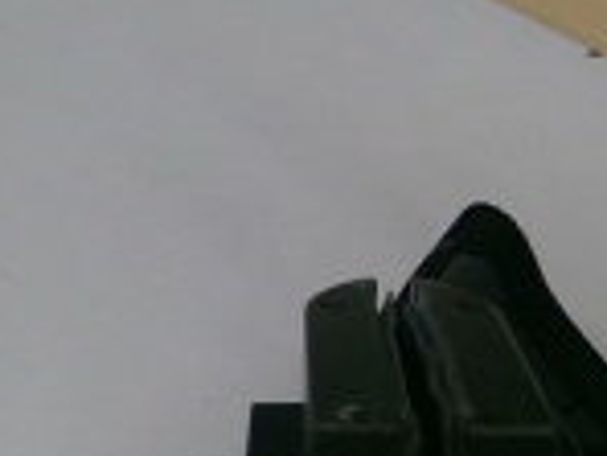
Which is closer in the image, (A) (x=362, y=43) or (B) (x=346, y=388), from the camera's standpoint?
(B) (x=346, y=388)

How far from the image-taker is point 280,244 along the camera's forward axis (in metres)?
0.19

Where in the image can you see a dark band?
(502, 277)

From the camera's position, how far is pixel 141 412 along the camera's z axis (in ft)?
0.55

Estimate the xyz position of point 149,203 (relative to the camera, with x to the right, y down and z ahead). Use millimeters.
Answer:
(-35, -5, 202)

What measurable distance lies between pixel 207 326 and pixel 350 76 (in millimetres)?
80

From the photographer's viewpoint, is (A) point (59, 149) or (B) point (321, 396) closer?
(B) point (321, 396)

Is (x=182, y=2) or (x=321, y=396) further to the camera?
(x=182, y=2)

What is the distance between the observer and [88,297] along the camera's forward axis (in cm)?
18.6

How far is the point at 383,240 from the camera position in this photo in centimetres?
19.0

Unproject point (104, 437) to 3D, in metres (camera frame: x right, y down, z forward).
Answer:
(-0.037, 0.039, 0.165)

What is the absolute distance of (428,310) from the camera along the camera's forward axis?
103mm

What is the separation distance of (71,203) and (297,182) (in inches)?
2.04

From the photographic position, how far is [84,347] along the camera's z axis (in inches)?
7.02

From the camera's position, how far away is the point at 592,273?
0.18 m

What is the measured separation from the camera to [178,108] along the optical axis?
222 millimetres

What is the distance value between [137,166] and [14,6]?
0.260 ft

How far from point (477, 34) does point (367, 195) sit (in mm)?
61
